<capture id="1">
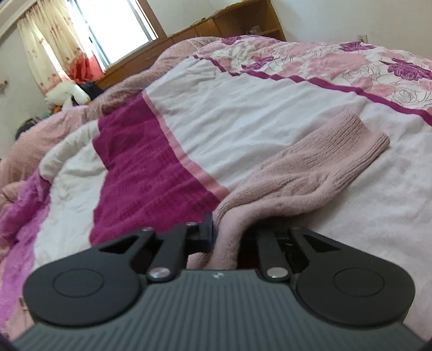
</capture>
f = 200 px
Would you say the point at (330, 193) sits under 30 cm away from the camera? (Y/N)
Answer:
Y.
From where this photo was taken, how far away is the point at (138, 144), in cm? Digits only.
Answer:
39.1
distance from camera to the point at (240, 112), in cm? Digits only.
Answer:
27.1
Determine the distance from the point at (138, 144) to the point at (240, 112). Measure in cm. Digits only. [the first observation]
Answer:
23.1
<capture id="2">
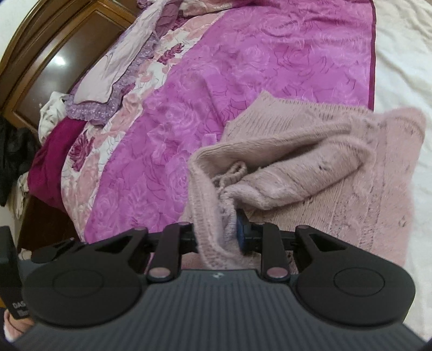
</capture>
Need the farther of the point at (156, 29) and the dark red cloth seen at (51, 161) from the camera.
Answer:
point at (156, 29)
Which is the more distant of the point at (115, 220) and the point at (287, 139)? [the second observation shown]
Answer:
point at (115, 220)
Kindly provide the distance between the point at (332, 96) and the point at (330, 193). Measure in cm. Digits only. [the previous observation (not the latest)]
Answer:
15.0
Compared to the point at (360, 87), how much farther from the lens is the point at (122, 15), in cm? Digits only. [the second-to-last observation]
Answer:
168.7
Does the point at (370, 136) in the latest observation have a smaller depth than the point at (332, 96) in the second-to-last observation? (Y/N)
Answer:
Y.
